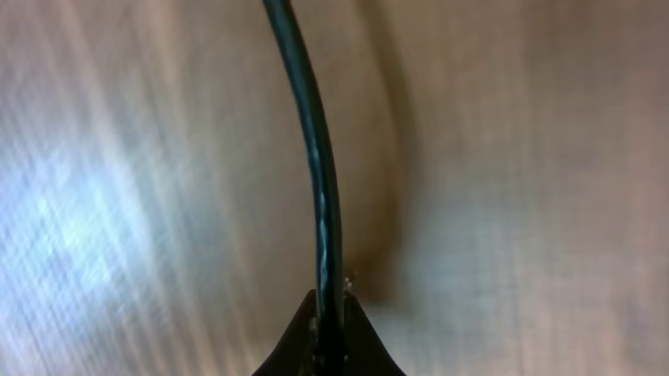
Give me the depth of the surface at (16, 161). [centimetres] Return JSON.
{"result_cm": 8.7}
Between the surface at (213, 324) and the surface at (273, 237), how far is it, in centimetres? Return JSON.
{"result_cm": 3.3}
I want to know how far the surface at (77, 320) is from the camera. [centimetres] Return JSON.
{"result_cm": 9.9}
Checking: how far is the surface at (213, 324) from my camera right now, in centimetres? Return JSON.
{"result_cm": 10.2}
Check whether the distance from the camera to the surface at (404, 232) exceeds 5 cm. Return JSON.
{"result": true}
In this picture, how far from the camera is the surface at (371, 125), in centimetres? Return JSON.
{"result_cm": 9.0}
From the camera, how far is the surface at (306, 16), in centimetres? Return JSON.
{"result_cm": 8.3}
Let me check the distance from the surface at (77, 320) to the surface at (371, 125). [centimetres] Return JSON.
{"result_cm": 10.2}
